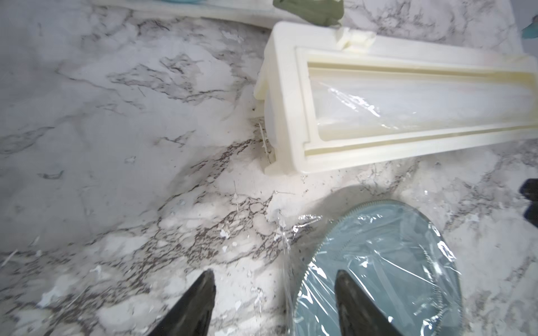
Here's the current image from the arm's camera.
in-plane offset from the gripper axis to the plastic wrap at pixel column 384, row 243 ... right by 12.9 centimetres and down by 7.9 centimetres
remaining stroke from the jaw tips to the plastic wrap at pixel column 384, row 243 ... 9.6 centimetres
